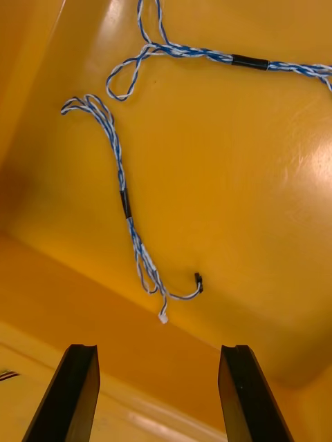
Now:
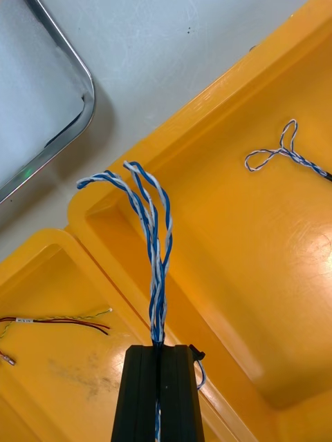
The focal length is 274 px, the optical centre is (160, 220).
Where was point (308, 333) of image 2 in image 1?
[298, 288]
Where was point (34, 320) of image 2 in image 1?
out of view
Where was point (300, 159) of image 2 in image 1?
[182, 49]
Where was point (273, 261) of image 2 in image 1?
[213, 214]
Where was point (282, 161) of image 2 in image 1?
[162, 64]
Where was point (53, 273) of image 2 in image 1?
out of view
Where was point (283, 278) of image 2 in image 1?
[236, 232]
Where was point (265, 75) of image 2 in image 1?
out of view
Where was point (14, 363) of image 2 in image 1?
out of view
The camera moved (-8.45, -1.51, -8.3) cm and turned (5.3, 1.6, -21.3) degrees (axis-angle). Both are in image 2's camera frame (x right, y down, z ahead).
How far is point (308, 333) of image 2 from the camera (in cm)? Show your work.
Match in image 1: (298, 288)
Lens distortion: small
Without the rotation = (298, 288) rotated by (-5.3, -1.6, 21.3) degrees = (254, 360)
Shift in x = 254 - 308 = -54 px
Pixels from centre = 254 - 160 = 94 px
Depth = (focal length * move right - pixels from centre * move ahead) / shift = (274 * (-8.45) - 94 * (-8.3)) / (-54) = (-2315.3 - (-780.2)) / (-54) = -1535.1 / (-54) = 28.4 cm
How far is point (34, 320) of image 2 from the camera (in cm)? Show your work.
Match in image 1: out of view, so can't triangulate
Estimated depth: about 33.1 cm
